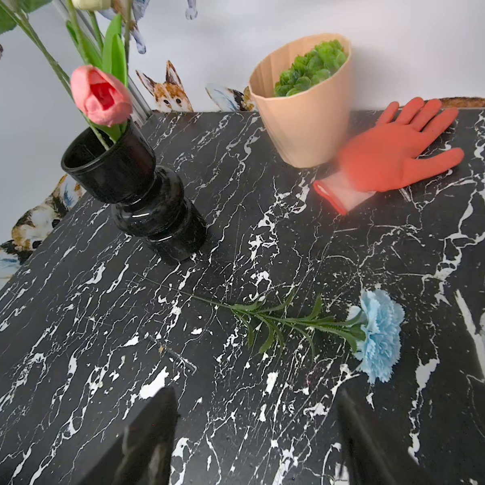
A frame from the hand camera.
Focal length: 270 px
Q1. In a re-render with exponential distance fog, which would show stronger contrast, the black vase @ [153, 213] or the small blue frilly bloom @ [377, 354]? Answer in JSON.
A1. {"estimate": "the small blue frilly bloom"}

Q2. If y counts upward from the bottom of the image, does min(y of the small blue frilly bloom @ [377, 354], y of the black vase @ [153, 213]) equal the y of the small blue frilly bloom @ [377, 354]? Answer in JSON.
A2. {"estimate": "yes"}

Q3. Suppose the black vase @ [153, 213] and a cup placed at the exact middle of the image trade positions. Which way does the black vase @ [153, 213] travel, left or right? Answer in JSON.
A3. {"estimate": "right"}

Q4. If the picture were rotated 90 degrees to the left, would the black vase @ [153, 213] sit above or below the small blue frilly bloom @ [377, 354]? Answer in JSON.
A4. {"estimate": "below"}

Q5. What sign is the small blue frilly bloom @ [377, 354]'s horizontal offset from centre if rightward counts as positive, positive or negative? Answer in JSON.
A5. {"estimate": "positive"}

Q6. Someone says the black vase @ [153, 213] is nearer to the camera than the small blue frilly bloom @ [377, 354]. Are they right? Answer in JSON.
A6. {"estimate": "no"}

